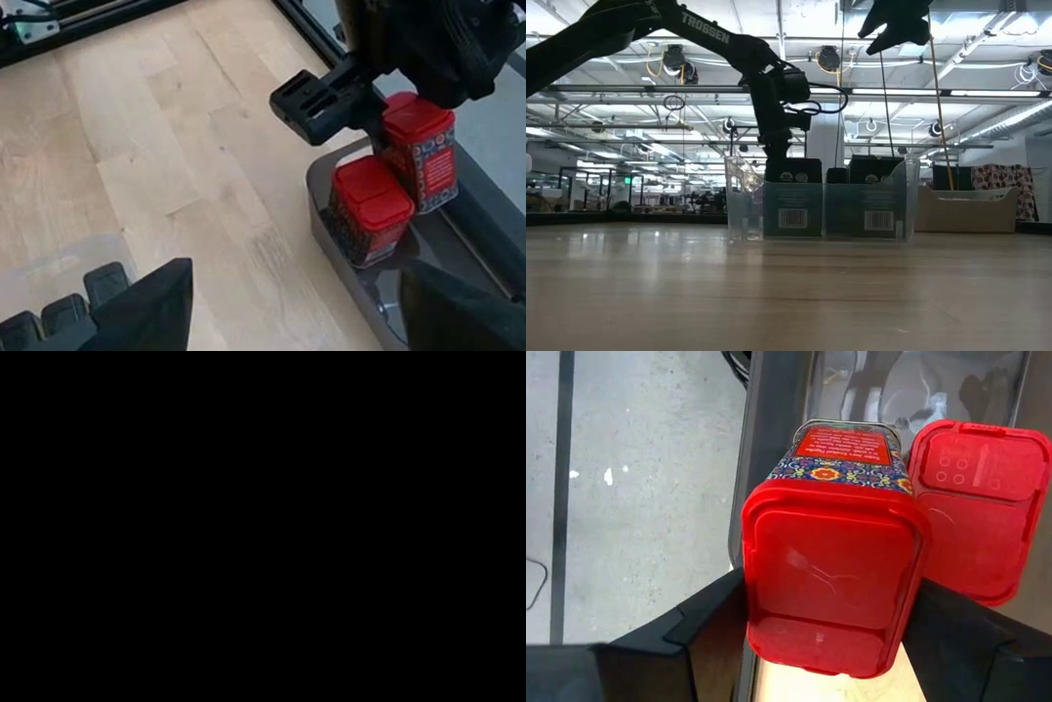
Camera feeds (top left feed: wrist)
1. For alignment with the dark grey bin located at (504, 243), what lateral step should the arm take? Use a full sentence.
Seen from the wrist camera, the dark grey bin located at (504, 243) is offset from the fingertips by 207 mm right.
2. How far should the end effector advance along its axis to be level with the dark grey bin located at (504, 243)? Use a full sentence.
Looking down the gripper's axis, the fingertips are behind the dark grey bin located at (504, 243) by 262 mm.
